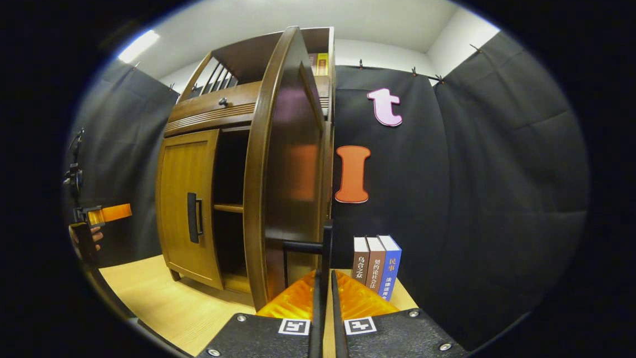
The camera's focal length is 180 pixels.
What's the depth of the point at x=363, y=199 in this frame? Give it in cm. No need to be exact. 88 cm
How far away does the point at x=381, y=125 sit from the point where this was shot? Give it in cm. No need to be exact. 89 cm
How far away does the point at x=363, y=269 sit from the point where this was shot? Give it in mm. 397 mm
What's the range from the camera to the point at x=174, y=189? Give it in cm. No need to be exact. 42 cm
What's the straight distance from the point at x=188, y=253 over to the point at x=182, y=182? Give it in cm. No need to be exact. 26 cm
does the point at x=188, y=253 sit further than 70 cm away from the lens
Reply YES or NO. NO
